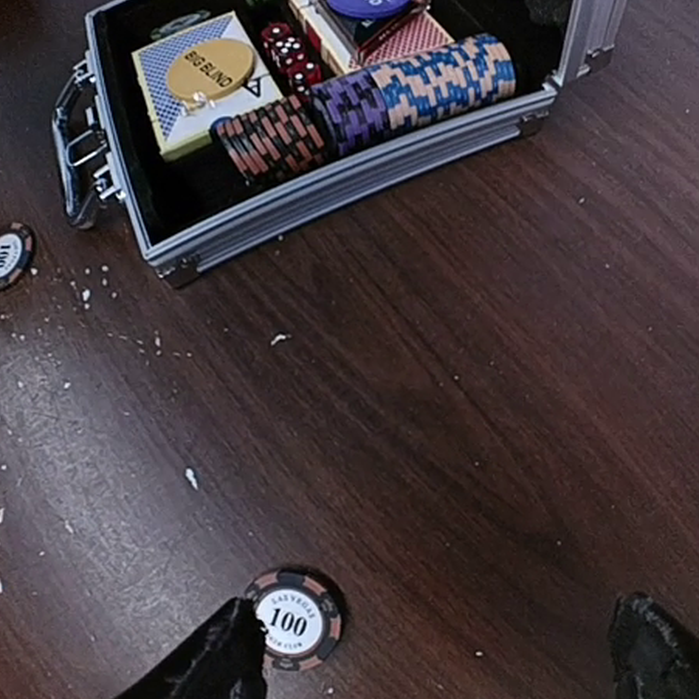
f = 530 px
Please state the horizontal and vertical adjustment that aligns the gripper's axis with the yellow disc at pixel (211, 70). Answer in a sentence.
To center the yellow disc at pixel (211, 70) on the tool axis, the gripper moves 112 mm left and 125 mm up.
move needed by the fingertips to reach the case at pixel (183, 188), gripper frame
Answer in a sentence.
In gripper coordinates, the offset from the fingertips to the case is 118 mm left, 67 mm up and 170 mm forward.
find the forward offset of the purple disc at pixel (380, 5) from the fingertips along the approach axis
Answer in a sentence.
The forward offset of the purple disc at pixel (380, 5) from the gripper's fingertips along the approach axis is 224 mm.
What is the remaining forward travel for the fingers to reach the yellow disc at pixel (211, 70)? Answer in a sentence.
Along the gripper's pointing direction, the yellow disc at pixel (211, 70) lies ahead of the fingertips by 197 mm.
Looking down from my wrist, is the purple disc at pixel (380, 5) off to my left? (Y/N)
Y
